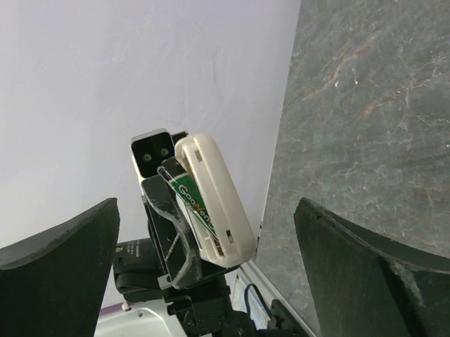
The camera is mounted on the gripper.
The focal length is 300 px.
how far left-right is the green-labelled battery seen at [193, 205] relative to the hand Left 0.5 centimeters
What's the range from the camera to the green-labelled battery seen at [193, 205]? 13.1 centimeters
